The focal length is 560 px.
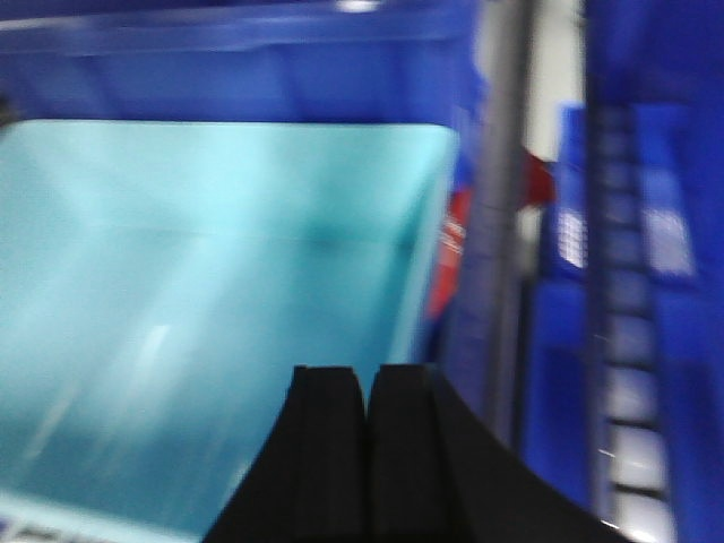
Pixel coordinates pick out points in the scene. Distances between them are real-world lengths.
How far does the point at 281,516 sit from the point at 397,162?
1.052 feet

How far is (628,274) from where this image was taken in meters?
0.397

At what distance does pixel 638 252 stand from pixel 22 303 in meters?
0.442

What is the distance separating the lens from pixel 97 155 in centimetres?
42.1

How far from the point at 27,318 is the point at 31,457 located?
0.105m

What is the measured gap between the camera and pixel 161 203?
1.429 feet

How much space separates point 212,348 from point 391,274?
131mm

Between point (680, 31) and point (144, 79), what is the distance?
37.9 cm

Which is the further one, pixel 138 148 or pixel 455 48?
pixel 138 148

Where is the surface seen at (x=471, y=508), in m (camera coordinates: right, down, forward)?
(0.014, 0.031, 0.070)

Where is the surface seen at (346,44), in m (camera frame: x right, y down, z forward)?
(-0.008, -0.125, 0.336)

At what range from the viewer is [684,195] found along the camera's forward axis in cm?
43.9

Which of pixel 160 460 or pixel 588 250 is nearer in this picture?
pixel 160 460

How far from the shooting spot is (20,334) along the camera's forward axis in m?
0.395

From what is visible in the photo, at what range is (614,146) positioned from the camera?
45.5 centimetres

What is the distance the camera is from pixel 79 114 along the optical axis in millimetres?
414

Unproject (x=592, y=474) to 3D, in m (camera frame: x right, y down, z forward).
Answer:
(0.125, 0.119, 0.308)

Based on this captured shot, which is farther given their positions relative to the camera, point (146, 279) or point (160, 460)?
point (146, 279)

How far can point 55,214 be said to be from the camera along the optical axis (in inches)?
17.66

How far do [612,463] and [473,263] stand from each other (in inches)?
5.78

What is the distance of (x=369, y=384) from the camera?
373 millimetres
